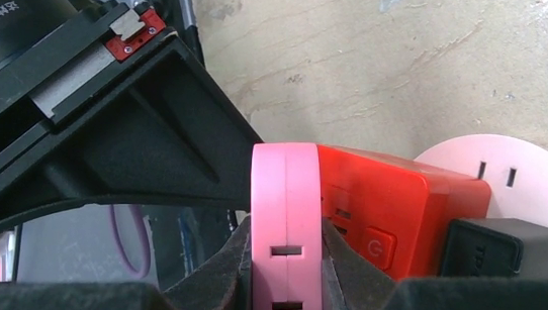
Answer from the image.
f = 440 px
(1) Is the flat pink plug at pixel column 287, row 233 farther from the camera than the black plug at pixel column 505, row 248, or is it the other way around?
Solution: the black plug
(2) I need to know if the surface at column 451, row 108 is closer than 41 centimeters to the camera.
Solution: yes
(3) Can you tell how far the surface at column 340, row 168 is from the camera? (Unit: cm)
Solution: 16.9 centimeters
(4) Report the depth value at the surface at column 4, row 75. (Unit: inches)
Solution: 5.4 inches
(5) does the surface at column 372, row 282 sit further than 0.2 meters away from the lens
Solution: no
